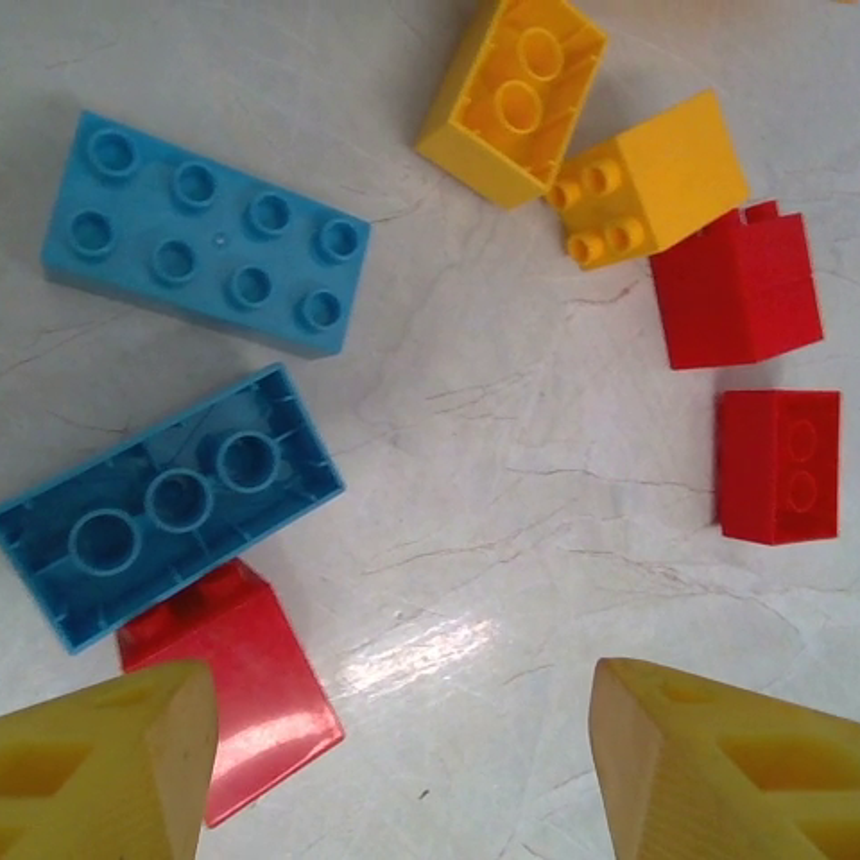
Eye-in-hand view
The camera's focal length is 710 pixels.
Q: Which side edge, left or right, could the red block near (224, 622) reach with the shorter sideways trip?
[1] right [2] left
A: [2] left
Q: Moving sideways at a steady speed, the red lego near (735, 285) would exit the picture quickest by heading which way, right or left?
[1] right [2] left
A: [1] right
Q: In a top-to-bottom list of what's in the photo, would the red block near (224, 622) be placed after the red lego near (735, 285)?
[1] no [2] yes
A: [2] yes
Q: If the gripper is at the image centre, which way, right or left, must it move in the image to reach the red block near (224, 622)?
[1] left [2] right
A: [1] left
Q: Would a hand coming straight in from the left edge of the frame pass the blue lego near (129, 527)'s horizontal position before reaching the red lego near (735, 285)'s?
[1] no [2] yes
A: [2] yes
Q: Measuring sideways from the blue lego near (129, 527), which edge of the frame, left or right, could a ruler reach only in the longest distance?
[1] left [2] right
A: [2] right
